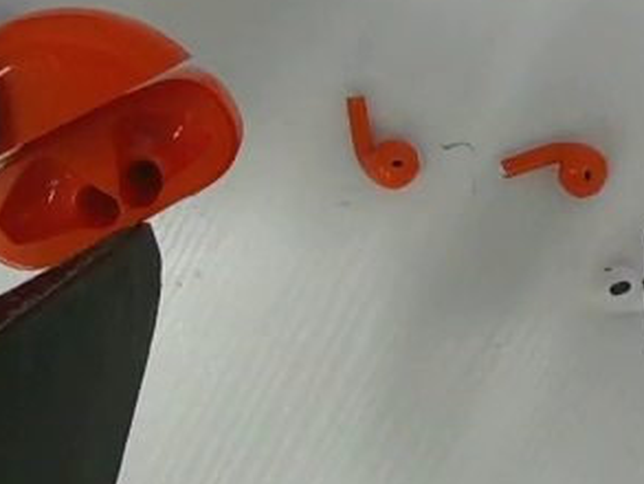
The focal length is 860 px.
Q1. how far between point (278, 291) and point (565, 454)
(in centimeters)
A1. I'd say 10.3 cm.

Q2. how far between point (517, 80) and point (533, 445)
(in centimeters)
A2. I'd say 11.4 cm.

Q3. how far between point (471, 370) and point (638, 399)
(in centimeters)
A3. I'd say 5.3 cm.

